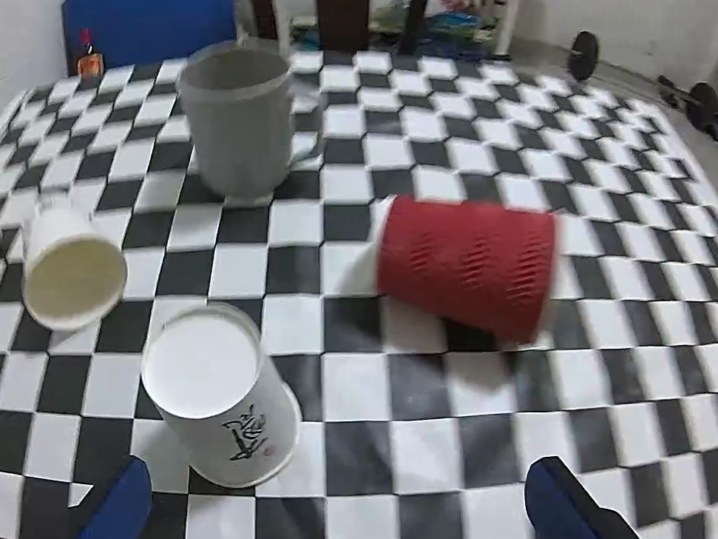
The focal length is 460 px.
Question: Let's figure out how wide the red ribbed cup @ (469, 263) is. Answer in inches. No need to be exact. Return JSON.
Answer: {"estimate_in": 3}

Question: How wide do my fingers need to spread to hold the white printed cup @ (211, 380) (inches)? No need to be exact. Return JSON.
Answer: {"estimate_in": 2}

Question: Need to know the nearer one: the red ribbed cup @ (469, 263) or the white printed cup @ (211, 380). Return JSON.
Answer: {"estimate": "white printed cup"}

